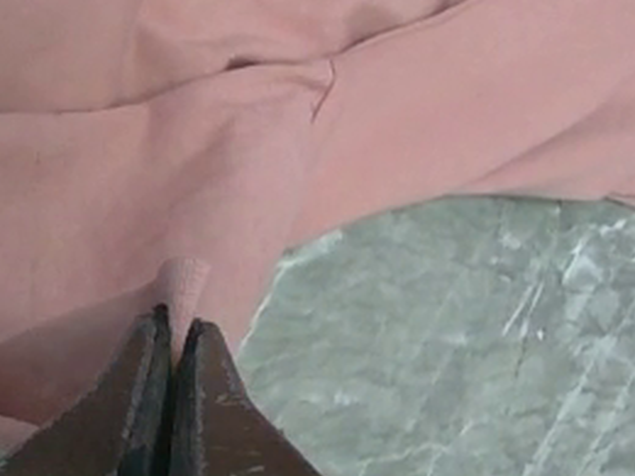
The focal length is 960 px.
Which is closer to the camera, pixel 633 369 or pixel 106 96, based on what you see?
pixel 106 96

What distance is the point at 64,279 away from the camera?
0.788 feet

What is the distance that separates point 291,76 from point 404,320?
0.104 meters

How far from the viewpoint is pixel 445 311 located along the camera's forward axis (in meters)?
0.360

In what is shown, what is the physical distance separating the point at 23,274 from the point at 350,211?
11.7 cm

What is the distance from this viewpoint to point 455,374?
0.365m

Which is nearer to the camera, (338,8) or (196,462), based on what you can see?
(196,462)

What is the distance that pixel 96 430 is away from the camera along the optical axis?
0.095 metres

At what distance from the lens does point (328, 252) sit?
322mm

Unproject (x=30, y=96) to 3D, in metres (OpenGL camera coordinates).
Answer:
(-0.074, 0.037, -0.241)

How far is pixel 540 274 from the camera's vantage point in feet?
1.290

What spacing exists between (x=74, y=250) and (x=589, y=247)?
0.244m

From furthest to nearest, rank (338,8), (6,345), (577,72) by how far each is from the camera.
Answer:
(577,72)
(338,8)
(6,345)

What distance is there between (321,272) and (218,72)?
7.9 cm

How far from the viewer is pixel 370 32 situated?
1.047ft

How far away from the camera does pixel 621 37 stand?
387 mm

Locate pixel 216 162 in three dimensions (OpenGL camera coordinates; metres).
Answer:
(-0.028, 0.021, -0.264)

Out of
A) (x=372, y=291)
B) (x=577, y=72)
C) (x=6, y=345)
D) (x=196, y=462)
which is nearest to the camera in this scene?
(x=196, y=462)

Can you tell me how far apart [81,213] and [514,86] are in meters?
0.174

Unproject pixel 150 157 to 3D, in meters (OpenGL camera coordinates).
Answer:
(-0.046, 0.022, -0.257)

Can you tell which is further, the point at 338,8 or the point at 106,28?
the point at 338,8

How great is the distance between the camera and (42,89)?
0.243 m

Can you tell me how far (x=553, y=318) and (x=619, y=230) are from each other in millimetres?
54
